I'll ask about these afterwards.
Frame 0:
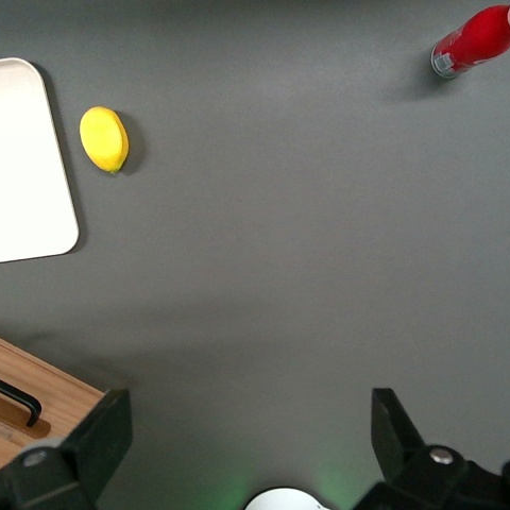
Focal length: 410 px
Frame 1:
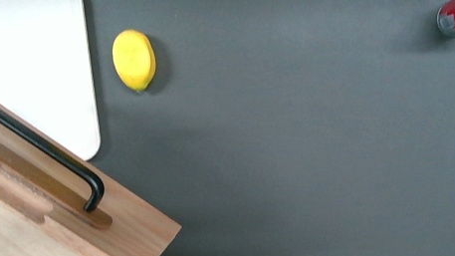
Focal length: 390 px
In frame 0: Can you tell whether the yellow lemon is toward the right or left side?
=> left
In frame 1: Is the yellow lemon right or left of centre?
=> left
